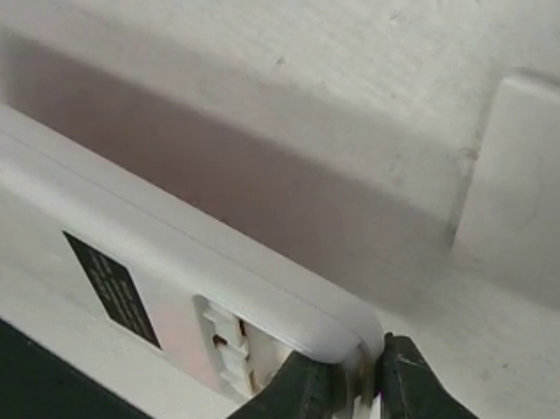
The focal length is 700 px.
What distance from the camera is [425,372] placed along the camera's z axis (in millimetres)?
114

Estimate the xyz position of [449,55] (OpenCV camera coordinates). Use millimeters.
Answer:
(33, -30, 133)

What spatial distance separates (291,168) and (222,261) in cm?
4.3

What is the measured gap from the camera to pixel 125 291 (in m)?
0.15

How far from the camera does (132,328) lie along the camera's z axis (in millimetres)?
168

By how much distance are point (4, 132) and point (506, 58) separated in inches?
4.06

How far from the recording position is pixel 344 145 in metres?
0.16

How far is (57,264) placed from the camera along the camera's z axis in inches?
6.58

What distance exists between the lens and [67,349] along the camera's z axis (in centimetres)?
28.5

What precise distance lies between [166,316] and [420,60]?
7.5 cm

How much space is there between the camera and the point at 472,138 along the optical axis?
14.0cm

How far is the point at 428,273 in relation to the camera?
167 millimetres

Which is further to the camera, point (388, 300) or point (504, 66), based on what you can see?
point (388, 300)

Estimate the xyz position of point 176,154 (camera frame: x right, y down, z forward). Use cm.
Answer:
(-2.6, -1.4, 18.7)

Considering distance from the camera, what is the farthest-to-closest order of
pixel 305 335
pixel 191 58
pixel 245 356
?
pixel 191 58 > pixel 245 356 > pixel 305 335

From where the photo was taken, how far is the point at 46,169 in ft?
0.48

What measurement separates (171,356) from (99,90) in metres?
0.07

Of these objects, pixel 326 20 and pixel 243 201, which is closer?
pixel 326 20

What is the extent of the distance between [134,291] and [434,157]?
0.07 m

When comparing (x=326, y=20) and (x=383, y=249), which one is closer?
(x=326, y=20)

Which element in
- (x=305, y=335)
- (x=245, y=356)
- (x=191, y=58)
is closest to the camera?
(x=305, y=335)

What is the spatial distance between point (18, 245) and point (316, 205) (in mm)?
72

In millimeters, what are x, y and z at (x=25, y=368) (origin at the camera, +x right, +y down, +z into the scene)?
(-110, 70, 313)
